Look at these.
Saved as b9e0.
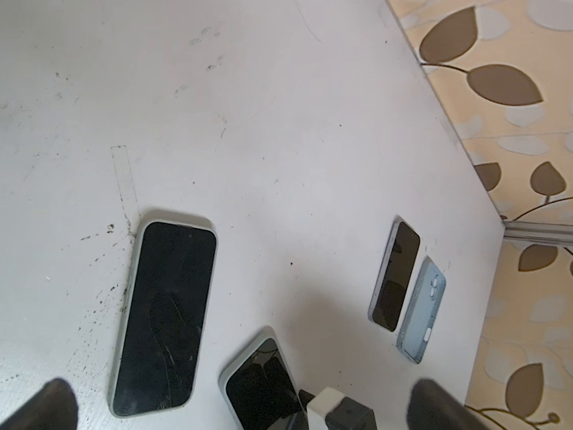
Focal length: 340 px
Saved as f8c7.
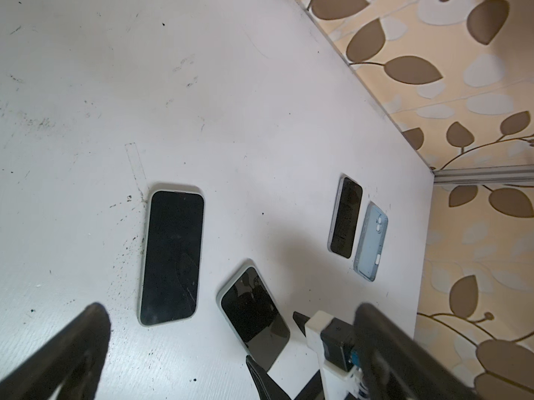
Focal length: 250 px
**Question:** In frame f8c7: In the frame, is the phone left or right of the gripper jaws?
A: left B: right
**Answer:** A

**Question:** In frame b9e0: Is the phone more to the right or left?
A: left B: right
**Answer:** A

